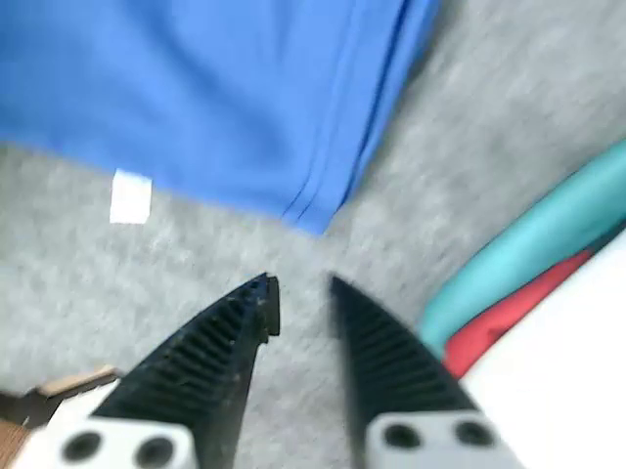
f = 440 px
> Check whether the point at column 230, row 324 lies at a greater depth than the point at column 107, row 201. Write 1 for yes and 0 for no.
0
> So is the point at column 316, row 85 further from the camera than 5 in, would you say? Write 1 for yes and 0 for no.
1
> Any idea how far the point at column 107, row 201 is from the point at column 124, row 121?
Taking depth into account, the point at column 107, row 201 and the point at column 124, row 121 are 1.7 in apart.
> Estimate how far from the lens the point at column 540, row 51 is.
Looking through the camera, the point at column 540, row 51 is about 6.6 in away.
